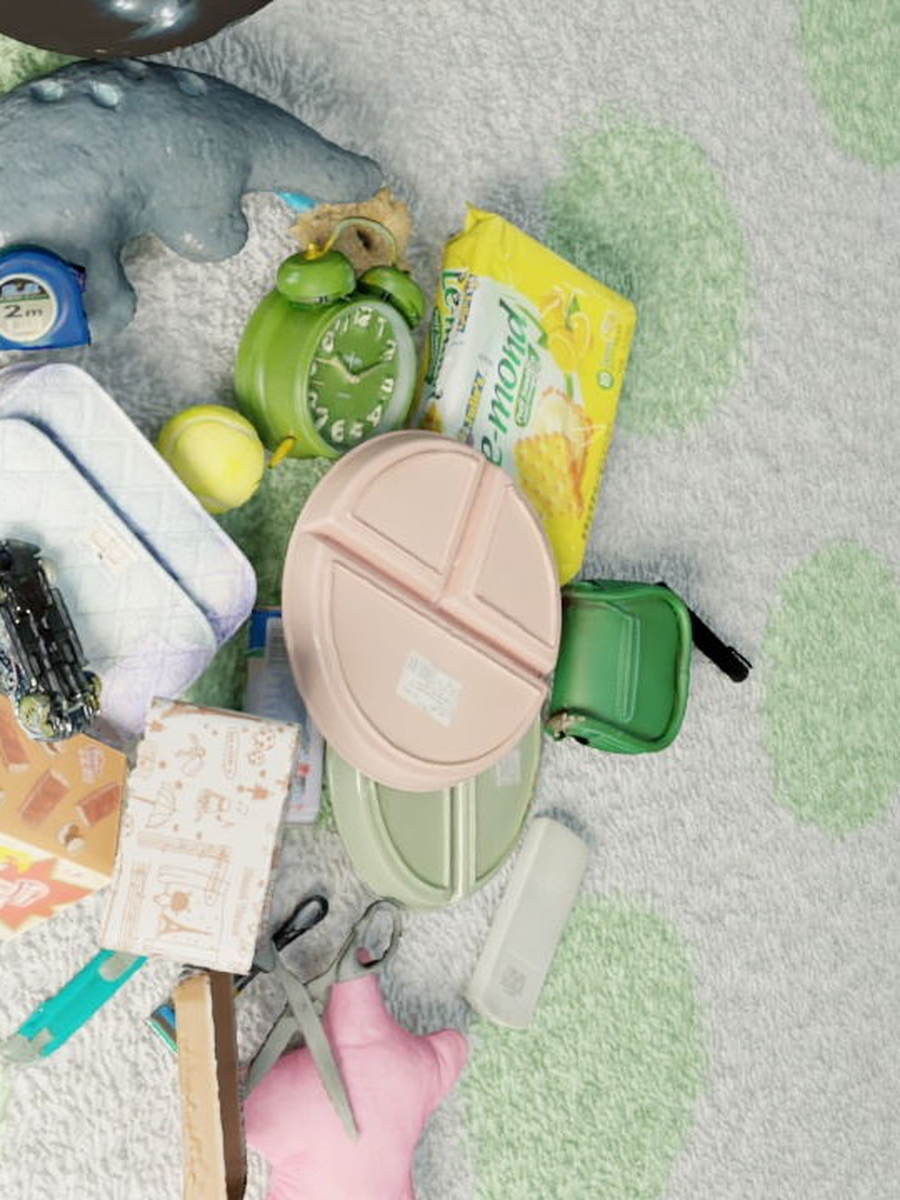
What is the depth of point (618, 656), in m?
1.103
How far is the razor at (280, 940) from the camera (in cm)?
94.5
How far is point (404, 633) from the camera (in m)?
0.947
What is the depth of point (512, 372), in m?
1.039
